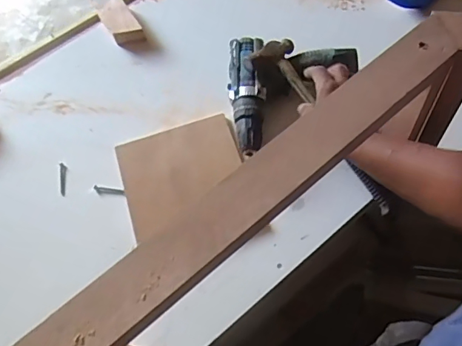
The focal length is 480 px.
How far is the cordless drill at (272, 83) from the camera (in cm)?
73.1
